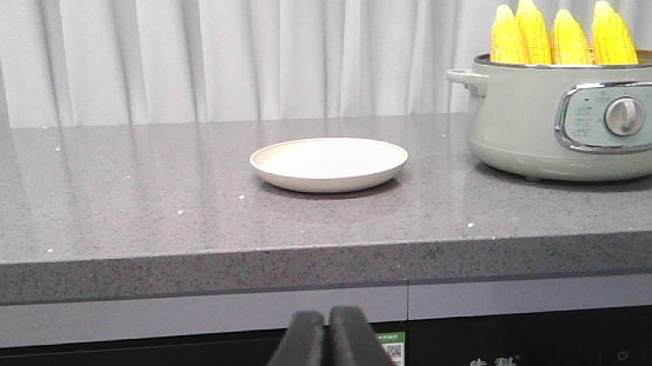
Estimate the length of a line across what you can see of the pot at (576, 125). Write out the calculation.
Actual size ≈ 12.6 cm
Endpoints: (575, 65), (577, 180)
Size in the image = √((577 − 575)² + (180 − 65)²) = 115 px
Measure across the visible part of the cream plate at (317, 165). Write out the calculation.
Actual size ≈ 18.6 cm
Endpoints: (252, 165), (403, 165)
Size in the image = 403 − 252 = 151 px
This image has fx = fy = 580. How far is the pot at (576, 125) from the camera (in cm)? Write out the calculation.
Depth = focal length × actual size / size in the image = 580 × 12.6 / 115 = 63.5 cm
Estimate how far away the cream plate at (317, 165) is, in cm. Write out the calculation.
Depth = focal length × actual size / size in the image = 580 × 18.6 / 151 = 71.4 cm
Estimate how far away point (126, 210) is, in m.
0.645
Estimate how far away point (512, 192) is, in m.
0.663
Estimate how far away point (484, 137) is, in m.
0.708
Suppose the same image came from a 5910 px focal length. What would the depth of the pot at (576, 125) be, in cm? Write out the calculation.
Depth = focal length × actual size / size in the image = 5910 × 12.6 / 115 = 647.5 cm
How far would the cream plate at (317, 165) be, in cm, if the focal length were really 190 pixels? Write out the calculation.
Depth = focal length × actual size / size in the image = 190 × 18.6 / 151 = 23.4 cm
